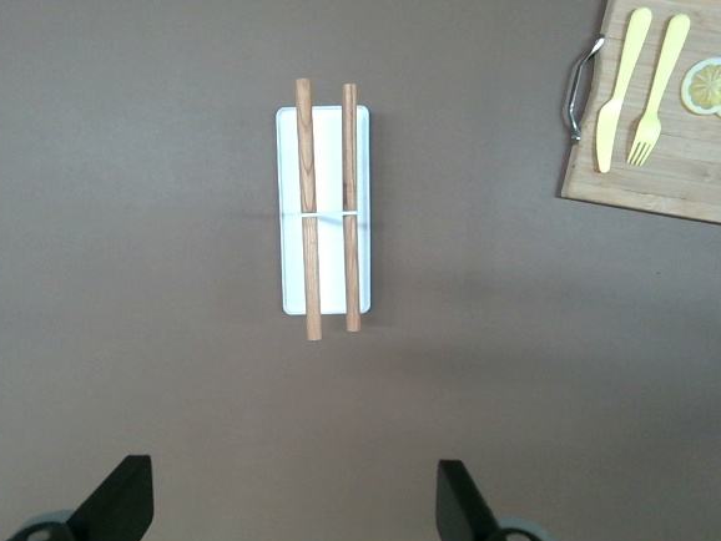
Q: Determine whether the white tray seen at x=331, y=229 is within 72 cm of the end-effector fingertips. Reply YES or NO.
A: YES
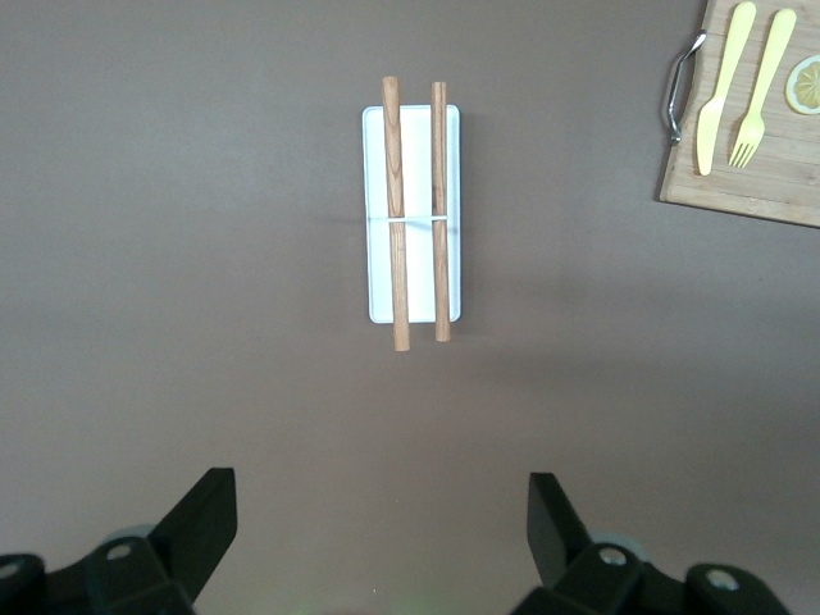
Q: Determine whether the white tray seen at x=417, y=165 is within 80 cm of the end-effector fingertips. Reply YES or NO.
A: YES
